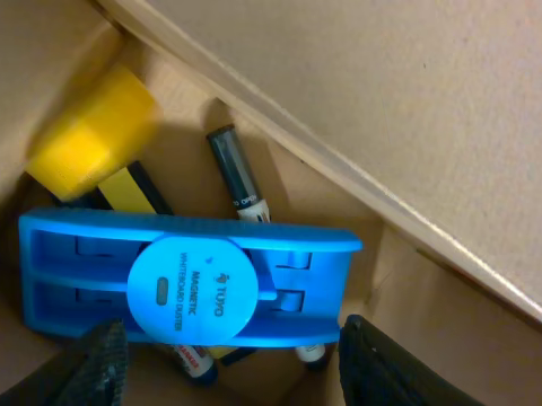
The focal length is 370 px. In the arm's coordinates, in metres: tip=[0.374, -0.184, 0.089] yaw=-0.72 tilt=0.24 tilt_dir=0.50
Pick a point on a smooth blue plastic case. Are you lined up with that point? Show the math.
Smooth blue plastic case: at (207, 282)
Spot straight below the gripper: (223, 257)
Gap right in the image: about -0.006 m
Gap up in the image: about -0.011 m
Image right, in the arm's axes = (cos(yaw), sin(yaw)) = (cos(-0.72), sin(-0.72)) = (0.752, -0.659)
Image up, in the arm's axes = (-sin(yaw), cos(yaw)) = (0.659, 0.752)
Move = gap right * image right + gap up * image up = -0.006 * (0.752, -0.659) + (-0.011) * (0.659, 0.752) = (-0.012, -0.004) m
Goal = tip + move = (0.374, -0.184) + (-0.012, -0.004) = (0.362, -0.188) m
Length of the move = sqrt((-0.012)^2 + (-0.004)^2) = 0.013 m
Lined up (within 0.02 m)? 0.013 < 0.02, so yes
